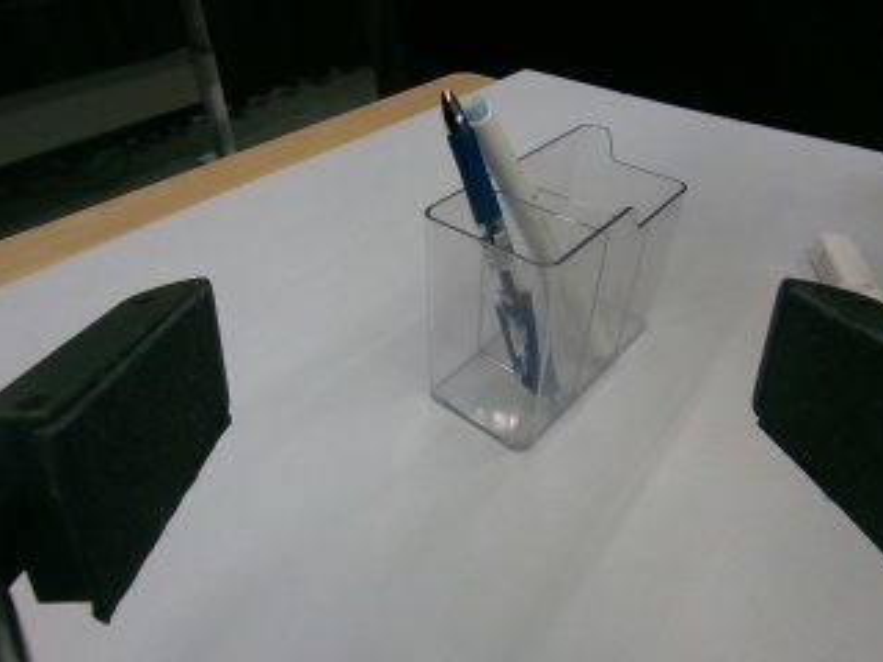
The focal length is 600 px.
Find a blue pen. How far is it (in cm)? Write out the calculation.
Location: (514, 310)
Edge pixels: (449, 91), (538, 387)
Size in the image = √((538 - 449)² + (387 - 91)²) = 309 px
True size ≈ 12.3 cm
Distance = focal length × true size / size in the image = 600 × 12.3 / 309 = 23.9 cm
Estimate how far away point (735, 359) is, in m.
0.322
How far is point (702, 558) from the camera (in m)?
0.234
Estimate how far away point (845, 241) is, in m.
0.374
